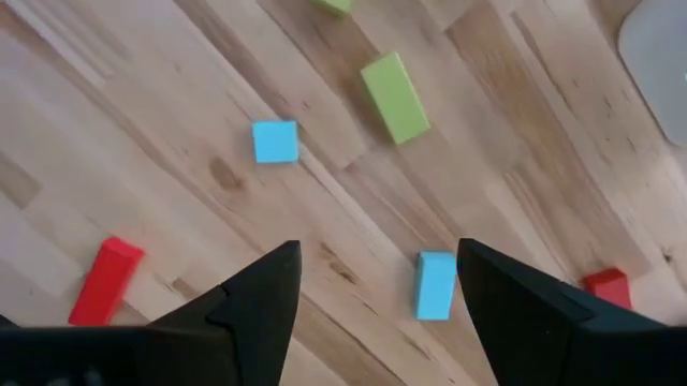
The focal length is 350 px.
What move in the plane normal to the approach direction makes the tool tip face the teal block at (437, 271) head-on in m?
0.064 m right / 0.111 m down
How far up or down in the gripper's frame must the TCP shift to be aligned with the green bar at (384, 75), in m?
0.048 m up
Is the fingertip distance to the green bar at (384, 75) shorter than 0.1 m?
No
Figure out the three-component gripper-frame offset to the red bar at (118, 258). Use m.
0.201 m left / 0.094 m down / 0.151 m forward
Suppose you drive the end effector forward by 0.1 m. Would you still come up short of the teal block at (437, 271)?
Yes
